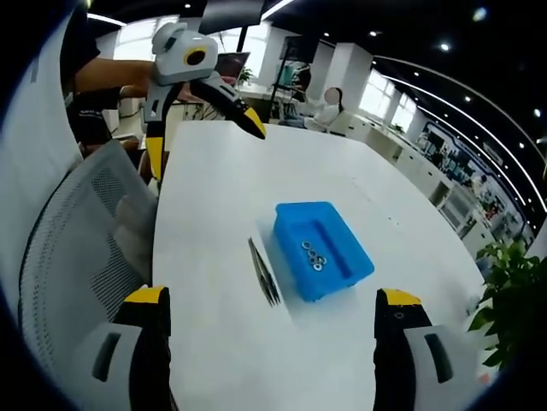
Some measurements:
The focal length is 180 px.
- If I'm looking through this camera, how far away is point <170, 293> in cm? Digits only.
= 20.3
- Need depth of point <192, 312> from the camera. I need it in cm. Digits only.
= 19.5
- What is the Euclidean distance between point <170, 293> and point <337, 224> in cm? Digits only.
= 31.0
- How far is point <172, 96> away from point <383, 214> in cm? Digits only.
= 58.4
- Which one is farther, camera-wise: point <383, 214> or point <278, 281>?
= point <383, 214>
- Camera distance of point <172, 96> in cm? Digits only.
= 17.0
